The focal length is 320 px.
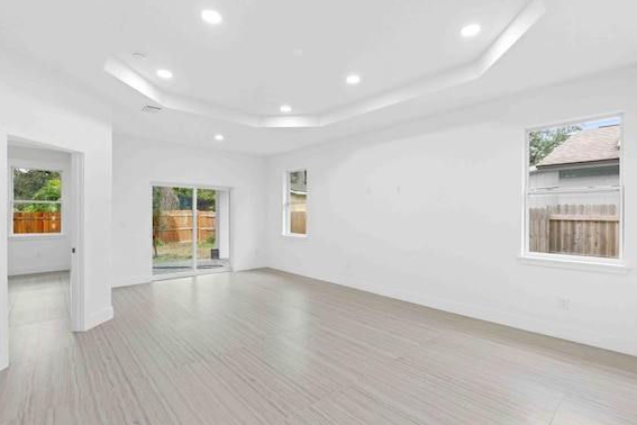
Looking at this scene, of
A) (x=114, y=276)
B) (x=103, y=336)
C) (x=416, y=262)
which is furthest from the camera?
(x=114, y=276)

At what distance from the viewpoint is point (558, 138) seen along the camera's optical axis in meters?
3.62

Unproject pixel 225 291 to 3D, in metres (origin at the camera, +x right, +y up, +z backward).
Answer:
(-1.64, -1.40, -5.61)

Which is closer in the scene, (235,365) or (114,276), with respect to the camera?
(235,365)

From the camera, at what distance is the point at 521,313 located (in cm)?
372

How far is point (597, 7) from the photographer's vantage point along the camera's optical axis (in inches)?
87.4

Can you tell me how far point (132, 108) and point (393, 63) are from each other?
354 centimetres

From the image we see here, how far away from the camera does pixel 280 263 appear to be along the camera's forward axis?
770 cm

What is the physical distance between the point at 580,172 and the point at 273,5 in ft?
11.9

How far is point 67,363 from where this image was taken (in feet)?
9.75

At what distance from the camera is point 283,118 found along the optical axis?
216 inches

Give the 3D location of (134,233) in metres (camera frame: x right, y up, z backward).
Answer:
(-3.56, -0.41, -6.24)

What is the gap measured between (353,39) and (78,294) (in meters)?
4.17

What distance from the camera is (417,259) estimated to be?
192 inches

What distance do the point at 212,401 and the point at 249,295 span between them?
3058 mm

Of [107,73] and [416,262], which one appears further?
[416,262]

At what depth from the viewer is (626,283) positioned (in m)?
3.03

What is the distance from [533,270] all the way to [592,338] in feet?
2.81

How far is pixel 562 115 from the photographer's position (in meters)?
3.48

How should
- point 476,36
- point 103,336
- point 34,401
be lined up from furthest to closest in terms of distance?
point 103,336 > point 476,36 > point 34,401

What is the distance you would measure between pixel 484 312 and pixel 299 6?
4.06m

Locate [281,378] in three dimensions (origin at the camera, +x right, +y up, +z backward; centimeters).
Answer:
(-31, -141, -267)

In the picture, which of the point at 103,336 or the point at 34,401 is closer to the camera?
the point at 34,401
